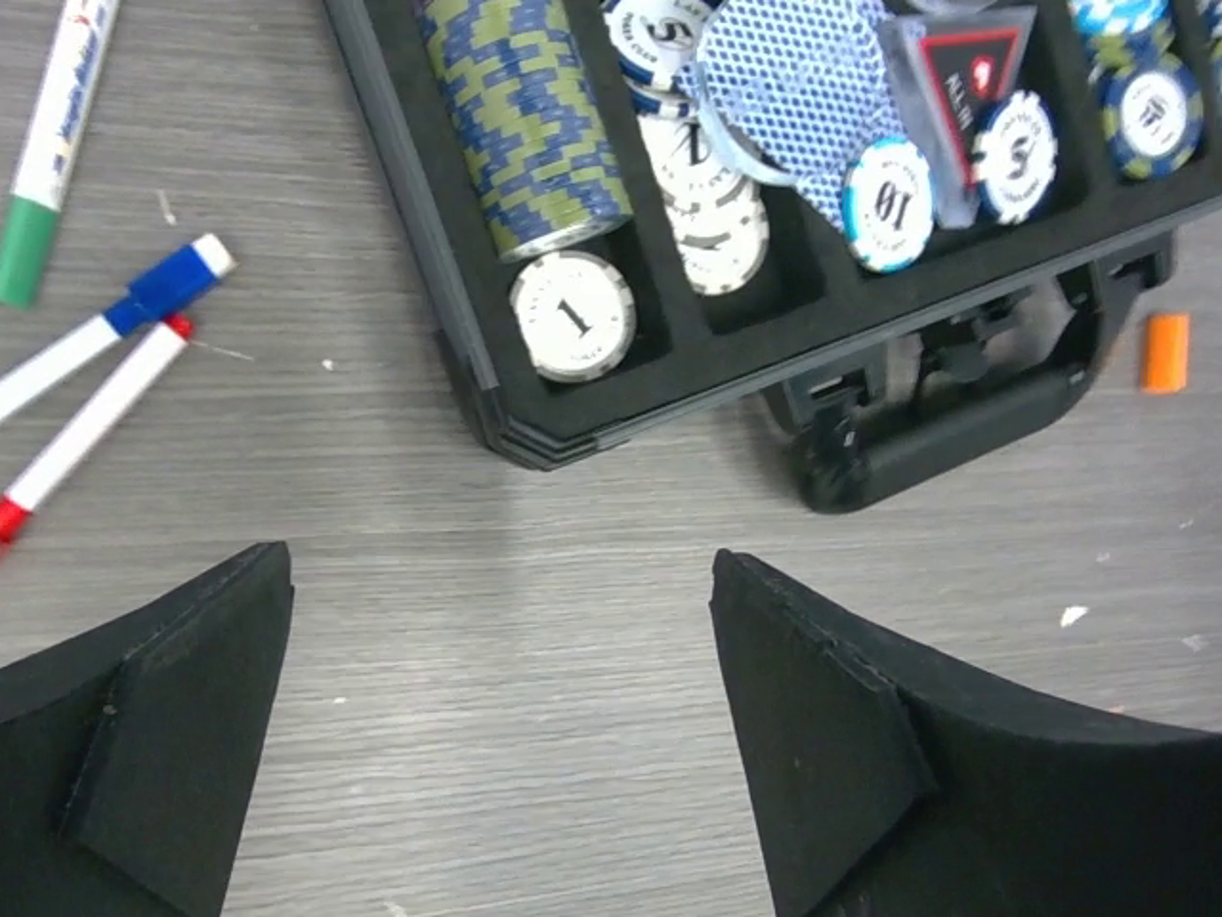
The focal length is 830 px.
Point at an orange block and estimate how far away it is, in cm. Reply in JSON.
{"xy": [1163, 381], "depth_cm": 33.2}
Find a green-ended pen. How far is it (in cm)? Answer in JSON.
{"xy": [50, 151], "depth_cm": 23.5}
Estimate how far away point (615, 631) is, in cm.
28.7
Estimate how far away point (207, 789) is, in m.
0.11
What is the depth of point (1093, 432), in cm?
33.2
